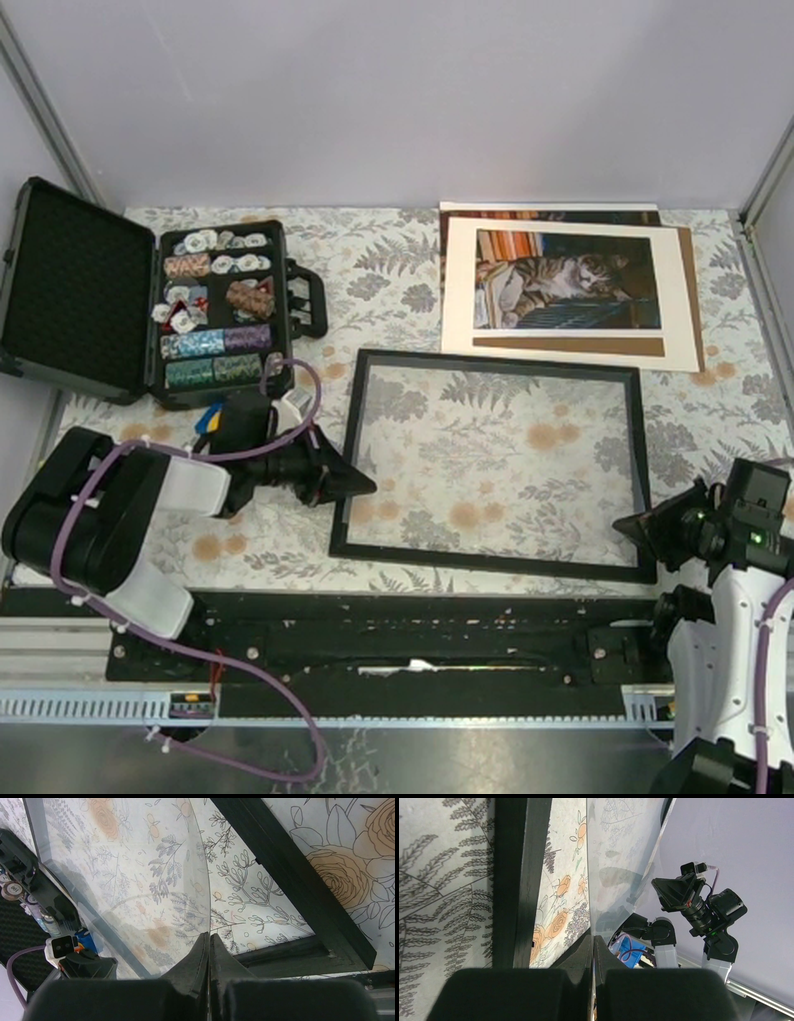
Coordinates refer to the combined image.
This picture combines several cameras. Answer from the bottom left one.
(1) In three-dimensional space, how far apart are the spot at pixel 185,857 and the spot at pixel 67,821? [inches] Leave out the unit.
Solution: 8.1
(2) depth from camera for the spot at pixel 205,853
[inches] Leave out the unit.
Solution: 6.9
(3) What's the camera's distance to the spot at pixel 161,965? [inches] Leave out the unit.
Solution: 15.9
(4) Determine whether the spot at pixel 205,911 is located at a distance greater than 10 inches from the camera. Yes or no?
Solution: no
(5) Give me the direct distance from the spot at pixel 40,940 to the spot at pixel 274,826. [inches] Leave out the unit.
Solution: 31.9
